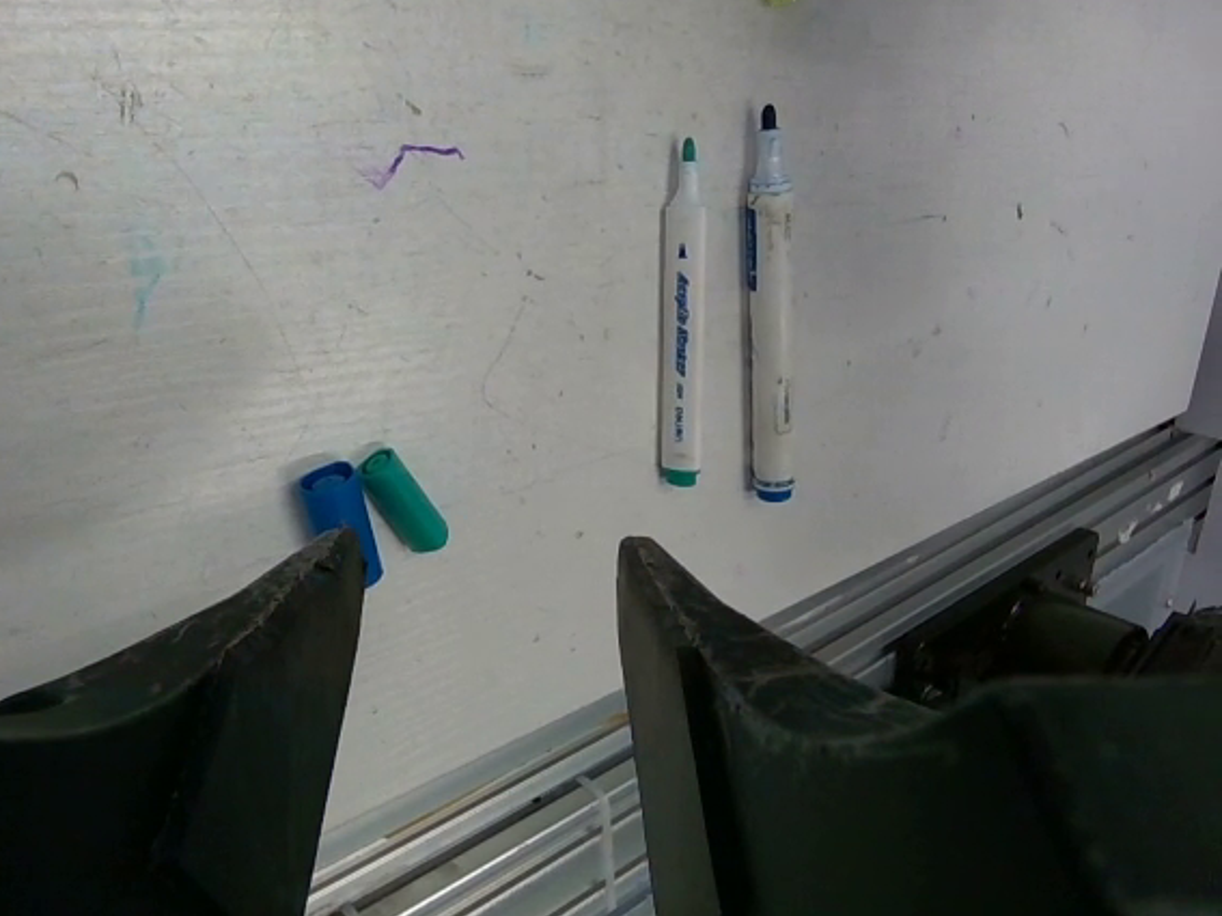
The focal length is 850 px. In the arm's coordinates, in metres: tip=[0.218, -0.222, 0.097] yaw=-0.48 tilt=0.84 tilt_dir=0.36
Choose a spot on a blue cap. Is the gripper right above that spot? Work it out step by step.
Blue cap: pixel (332, 492)
Where the gripper would land: (297, 446)
Offset right in the picture ≈ 0.004 m
Offset up in the picture ≈ -0.009 m
Picture right, in the arm's axes = (cos(yaw), sin(yaw)) = (cos(-0.48), sin(-0.48)) = (0.887, -0.462)
Picture up, in the arm's axes = (-sin(yaw), cos(yaw)) = (0.462, 0.887)
Move = offset right × picture right + offset up × picture up = 0.004 × (0.887, -0.462) + (-0.009) × (0.462, 0.887) = (-0.001, -0.010) m
New position = tip + move = (0.218, -0.222) + (-0.001, -0.010) = (0.217, -0.232) m
Length of the move = √((-0.001)² + (-0.010)²) = 0.010 m
Lined up (within 0.02 m)? 0.010 < 0.02, so yes
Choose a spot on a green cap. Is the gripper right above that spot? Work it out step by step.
Green cap: pixel (391, 483)
Where the gripper would land: (297, 446)
Offset right in the picture ≈ 0.022 m
Offset up in the picture ≈ -0.011 m
Picture right, in the arm's axes = (cos(yaw), sin(yaw)) = (cos(-0.48), sin(-0.48)) = (0.887, -0.462)
Picture up, in the arm's axes = (-sin(yaw), cos(yaw)) = (0.462, 0.887)
Move = offset right × picture right + offset up × picture up = 0.022 × (0.887, -0.462) + (-0.011) × (0.462, 0.887) = (0.014, -0.020) m
New position = tip + move = (0.218, -0.222) + (0.014, -0.020) = (0.232, -0.242) m
Length of the move = √(0.014² + (-0.020)²) = 0.024 m
Lined up (within 0.02 m)? 0.024 ≥ 0.02, so no
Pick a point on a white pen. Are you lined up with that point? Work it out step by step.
White pen: pixel (770, 190)
Where the gripper would land: (297, 446)
Offset right in the picture ≈ 0.157 m
Offset up in the picture ≈ 0.064 m
Picture right, in the arm's axes = (cos(yaw), sin(yaw)) = (cos(-0.48), sin(-0.48)) = (0.887, -0.462)
Picture up, in the arm's axes = (-sin(yaw), cos(yaw)) = (0.462, 0.887)
Move = offset right × picture right + offset up × picture up = 0.157 × (0.887, -0.462) + 0.064 × (0.462, 0.887) = (0.169, -0.016) m
New position = tip + move = (0.218, -0.222) + (0.169, -0.016) = (0.387, -0.238) m
Length of the move = √(0.169² + (-0.016)²) = 0.170 m
Lined up (within 0.02 m)? 0.170 ≥ 0.02, so no
